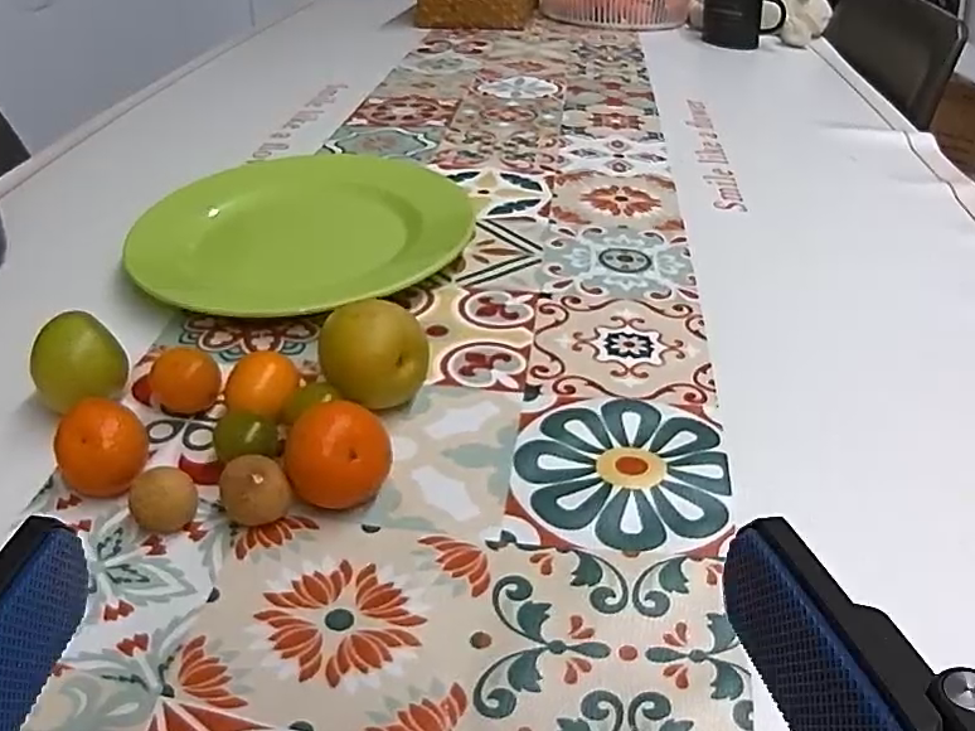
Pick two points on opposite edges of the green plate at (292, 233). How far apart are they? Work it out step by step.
Real size ≈ 21.5 cm
Edges: (124, 253), (474, 217)
Size in pixels = √((474 − 124)² + (253 − 217)²) = 352 px
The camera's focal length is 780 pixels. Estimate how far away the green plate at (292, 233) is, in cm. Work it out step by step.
Depth = focal length × real size / size in pixels = 780 × 21.5 / 352 = 47.6 cm
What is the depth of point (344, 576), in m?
0.266
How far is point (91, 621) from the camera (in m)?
0.246
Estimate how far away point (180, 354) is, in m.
0.344
